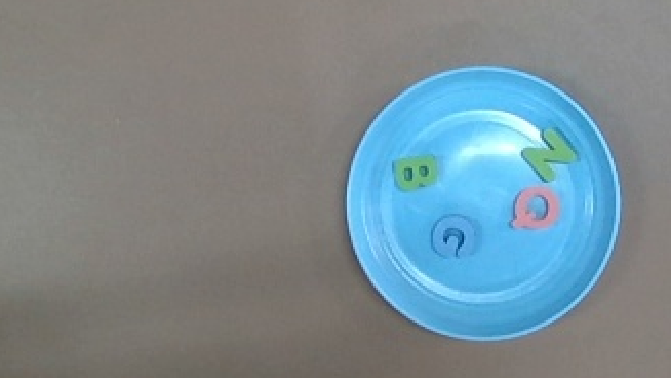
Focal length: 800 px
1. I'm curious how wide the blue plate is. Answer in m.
Approx. 0.196 m.
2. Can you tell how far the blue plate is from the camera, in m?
Approx. 0.596 m.
